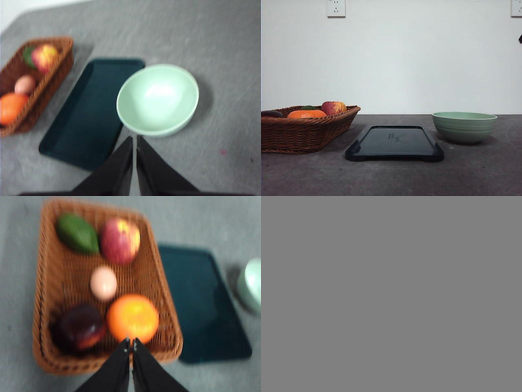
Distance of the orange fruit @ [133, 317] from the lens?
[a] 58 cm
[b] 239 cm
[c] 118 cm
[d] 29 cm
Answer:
[d]
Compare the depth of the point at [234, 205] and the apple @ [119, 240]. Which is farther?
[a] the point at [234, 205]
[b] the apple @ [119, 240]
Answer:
[a]
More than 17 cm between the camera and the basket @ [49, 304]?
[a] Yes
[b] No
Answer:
[a]
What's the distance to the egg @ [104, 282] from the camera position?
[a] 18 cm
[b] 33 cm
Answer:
[b]
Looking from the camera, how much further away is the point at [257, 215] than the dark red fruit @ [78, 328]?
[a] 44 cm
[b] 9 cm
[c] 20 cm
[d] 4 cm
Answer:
[a]
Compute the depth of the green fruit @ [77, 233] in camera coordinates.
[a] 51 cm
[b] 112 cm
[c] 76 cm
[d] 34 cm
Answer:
[d]
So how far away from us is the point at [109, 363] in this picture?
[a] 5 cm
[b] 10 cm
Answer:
[b]
